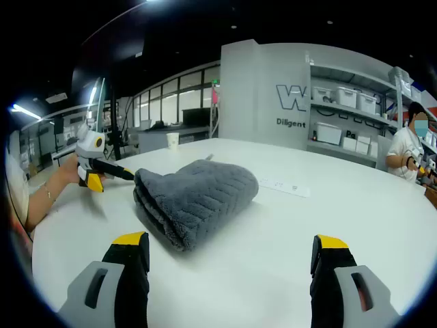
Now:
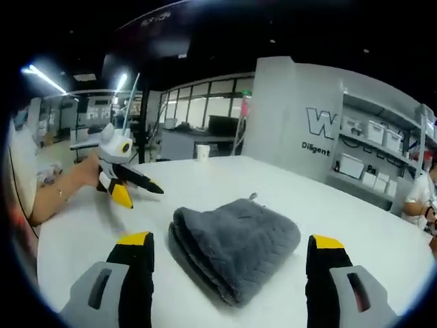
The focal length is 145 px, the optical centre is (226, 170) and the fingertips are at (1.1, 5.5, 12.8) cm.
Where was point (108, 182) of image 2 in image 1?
[84, 173]
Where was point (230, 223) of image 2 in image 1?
[183, 177]
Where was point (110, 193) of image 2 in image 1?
[87, 182]
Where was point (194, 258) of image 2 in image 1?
[148, 206]
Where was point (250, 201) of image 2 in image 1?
[206, 161]
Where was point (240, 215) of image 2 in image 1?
[194, 171]
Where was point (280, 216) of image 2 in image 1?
[231, 165]
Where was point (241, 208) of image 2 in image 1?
[196, 166]
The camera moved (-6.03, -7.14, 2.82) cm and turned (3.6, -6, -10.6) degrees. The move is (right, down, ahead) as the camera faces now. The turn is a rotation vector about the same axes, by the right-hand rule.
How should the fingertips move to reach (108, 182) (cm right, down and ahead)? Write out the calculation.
Match in image 1: (84, 173)
Lens distortion: too large to triangulate
Estimated depth ≈ 21.9 cm
Right of the camera ≈ -23.7 cm
Down from the camera ≈ 2.4 cm
Offset = (right, down, depth) − fingertips = (-23.7, 2.4, 21.9) − (1.1, 5.5, 12.8) = (-24.8, -3.1, 9.1) cm
Is that point where the fingertips would close? no
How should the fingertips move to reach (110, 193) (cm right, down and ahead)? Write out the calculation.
Match in image 1: (87, 182)
Lens distortion: too large to triangulate
Estimated depth ≈ 21.0 cm
Right of the camera ≈ -22.1 cm
Down from the camera ≈ 4.4 cm
Offset = (right, down, depth) − fingertips = (-22.1, 4.4, 21.0) − (1.1, 5.5, 12.8) = (-23.2, -1.1, 8.2) cm
Is that point where the fingertips would close? no
